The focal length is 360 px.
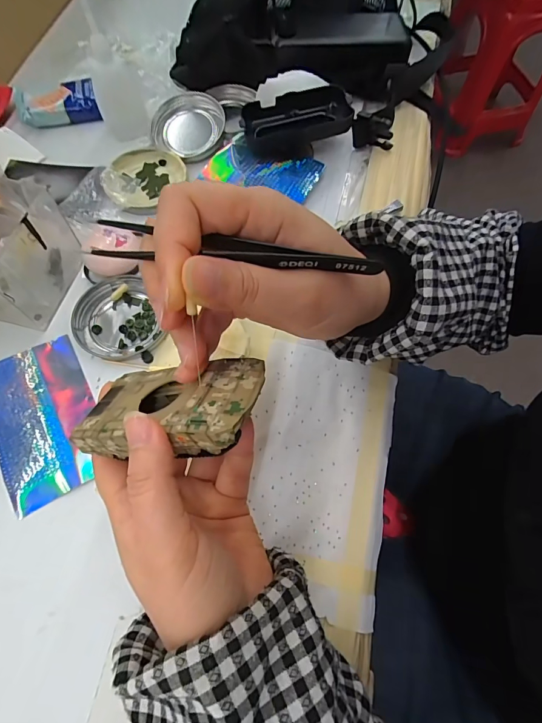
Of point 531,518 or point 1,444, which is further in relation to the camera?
point 1,444

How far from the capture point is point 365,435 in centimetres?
27.2

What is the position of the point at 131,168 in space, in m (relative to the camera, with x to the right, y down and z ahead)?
(-0.143, -0.198, 0.396)

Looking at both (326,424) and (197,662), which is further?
(326,424)

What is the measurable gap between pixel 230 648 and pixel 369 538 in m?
0.142

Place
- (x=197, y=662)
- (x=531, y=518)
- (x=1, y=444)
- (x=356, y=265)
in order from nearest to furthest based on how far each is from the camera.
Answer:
(x=197, y=662)
(x=356, y=265)
(x=531, y=518)
(x=1, y=444)

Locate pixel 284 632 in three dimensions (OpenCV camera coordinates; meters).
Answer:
(0.006, 0.115, 0.146)

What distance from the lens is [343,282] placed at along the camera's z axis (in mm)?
170

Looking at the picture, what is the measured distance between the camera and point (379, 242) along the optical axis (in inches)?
9.11

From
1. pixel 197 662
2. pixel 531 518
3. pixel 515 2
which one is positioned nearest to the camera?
pixel 197 662

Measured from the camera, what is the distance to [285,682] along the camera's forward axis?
136 mm

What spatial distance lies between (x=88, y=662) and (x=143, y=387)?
0.591 feet

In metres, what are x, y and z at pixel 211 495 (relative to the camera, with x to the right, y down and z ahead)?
(-0.032, 0.074, 0.195)

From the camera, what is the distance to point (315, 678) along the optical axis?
13.7 centimetres

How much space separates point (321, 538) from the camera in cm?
24.3

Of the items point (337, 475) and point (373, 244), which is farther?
point (337, 475)

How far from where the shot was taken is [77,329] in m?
0.312

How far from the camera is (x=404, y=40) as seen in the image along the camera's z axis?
425mm

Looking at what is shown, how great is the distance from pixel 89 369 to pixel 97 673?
0.206 meters

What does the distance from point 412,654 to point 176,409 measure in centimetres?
37.2

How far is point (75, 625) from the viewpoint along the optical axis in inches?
8.91

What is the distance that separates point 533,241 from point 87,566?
404mm

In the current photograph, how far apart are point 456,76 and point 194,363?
2.148 metres
